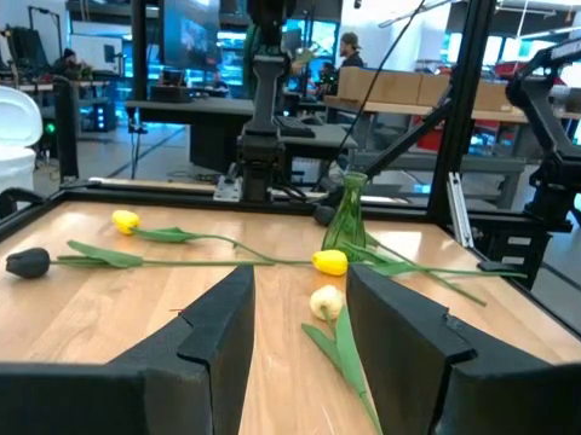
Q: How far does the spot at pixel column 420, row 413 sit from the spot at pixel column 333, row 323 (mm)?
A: Somewhere around 363 millimeters.
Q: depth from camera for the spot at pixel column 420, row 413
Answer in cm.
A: About 6.9 centimeters.
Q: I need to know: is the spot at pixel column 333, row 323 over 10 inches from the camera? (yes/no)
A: yes
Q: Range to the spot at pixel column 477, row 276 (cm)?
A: About 58.3 centimeters from the camera.
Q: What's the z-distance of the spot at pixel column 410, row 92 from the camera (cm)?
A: Depth: 240.6 centimeters.
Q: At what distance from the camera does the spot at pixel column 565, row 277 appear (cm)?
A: Approximately 262.9 centimeters.
